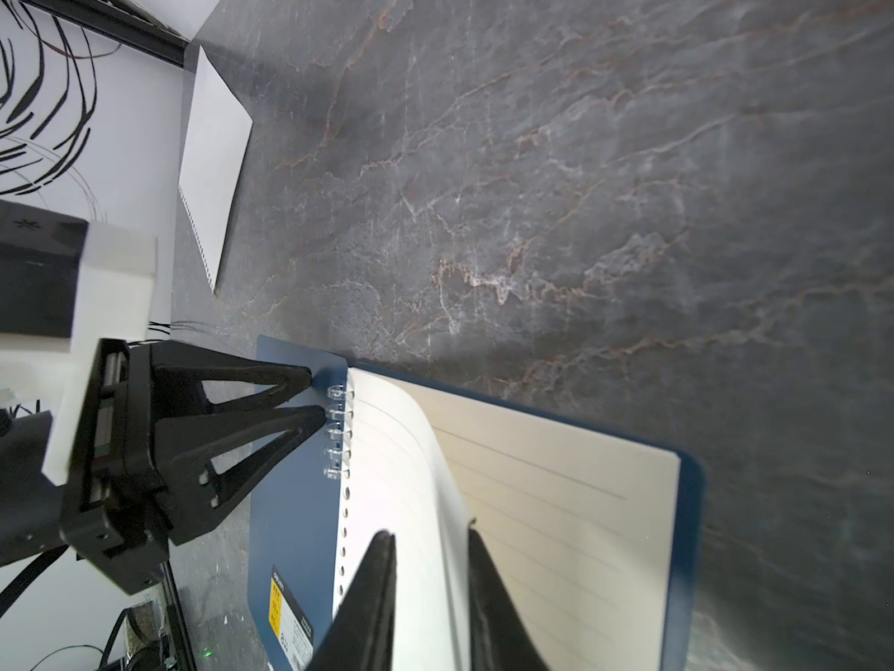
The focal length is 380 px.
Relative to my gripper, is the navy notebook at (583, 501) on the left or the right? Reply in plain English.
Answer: Relative to the end effector, the navy notebook at (583, 501) falls on the right.
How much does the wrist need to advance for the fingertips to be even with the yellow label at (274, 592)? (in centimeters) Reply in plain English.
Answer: Counting only the direction the gripper points, the yellow label at (274, 592) is ahead of the jaw tips by 10.2cm.
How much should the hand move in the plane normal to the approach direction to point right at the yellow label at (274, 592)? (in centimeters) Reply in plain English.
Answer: In gripper coordinates, pointing the fingers straight at the yellow label at (274, 592) calls for a shift of 11.1cm to the left and 19.0cm down.
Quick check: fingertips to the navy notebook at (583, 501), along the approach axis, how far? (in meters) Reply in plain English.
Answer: The gripper's remaining advance to be level with the navy notebook at (583, 501) is 0.014m.
